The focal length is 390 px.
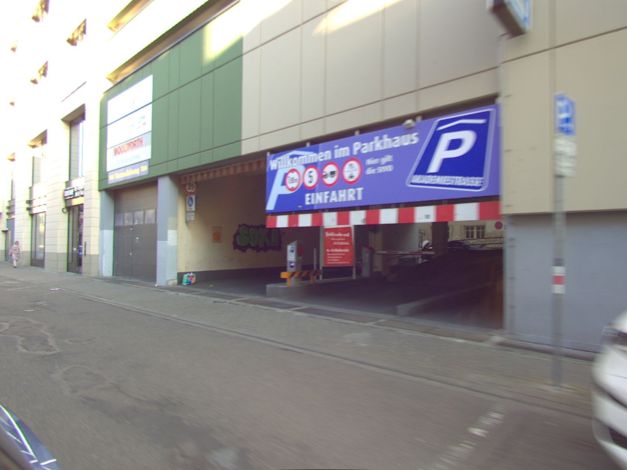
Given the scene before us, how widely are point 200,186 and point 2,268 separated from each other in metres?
20.1

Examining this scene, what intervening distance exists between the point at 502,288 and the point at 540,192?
24.2 ft

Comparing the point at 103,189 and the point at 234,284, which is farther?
the point at 103,189

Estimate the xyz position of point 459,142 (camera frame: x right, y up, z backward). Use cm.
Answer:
(261, 160, -687)

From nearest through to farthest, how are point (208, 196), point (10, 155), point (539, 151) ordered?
1. point (539, 151)
2. point (208, 196)
3. point (10, 155)

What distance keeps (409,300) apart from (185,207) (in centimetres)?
923

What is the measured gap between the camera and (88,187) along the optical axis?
61.6 ft

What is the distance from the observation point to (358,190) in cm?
834

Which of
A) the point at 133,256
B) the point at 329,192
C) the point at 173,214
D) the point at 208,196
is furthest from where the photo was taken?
the point at 133,256

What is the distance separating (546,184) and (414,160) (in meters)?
2.41

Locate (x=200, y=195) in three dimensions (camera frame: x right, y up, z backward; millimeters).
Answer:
(-4421, 1498, -15501)

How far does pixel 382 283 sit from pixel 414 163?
7.20 metres

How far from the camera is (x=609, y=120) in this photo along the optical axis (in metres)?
5.23

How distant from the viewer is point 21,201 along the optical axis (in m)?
28.2

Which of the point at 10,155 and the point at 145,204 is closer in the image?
the point at 145,204

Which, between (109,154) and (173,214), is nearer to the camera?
(173,214)

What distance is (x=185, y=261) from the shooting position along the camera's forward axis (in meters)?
15.0

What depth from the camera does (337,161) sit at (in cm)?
874

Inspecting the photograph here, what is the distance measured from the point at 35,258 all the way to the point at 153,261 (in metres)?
17.1

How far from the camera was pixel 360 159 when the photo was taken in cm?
834

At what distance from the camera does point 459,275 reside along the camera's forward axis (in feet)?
48.9

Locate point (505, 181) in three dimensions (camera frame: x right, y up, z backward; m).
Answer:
(3.07, 0.84, -6.14)

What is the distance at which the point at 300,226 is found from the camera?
9.56m
